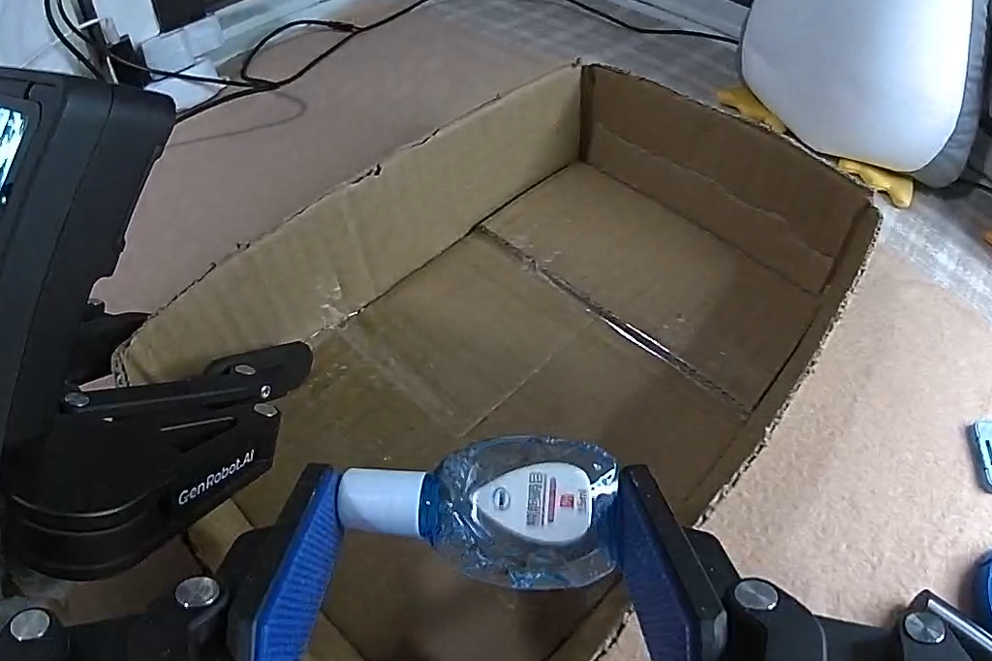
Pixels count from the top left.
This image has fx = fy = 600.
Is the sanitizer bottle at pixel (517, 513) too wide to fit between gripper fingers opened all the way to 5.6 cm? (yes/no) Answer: No.
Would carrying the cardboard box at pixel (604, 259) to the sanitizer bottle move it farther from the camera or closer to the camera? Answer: Closer.
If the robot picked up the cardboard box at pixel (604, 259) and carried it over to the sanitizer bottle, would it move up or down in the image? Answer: Down.
